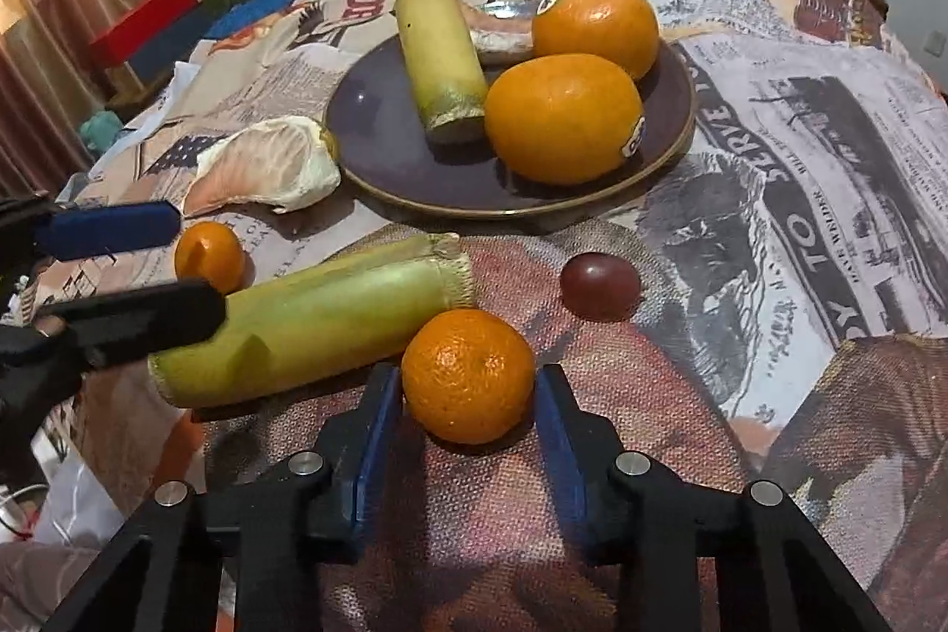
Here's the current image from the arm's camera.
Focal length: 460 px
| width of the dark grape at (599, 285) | 3cm |
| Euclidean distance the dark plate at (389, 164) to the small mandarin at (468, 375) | 13cm |
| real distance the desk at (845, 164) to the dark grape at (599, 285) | 16cm |
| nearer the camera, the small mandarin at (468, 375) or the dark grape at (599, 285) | the small mandarin |
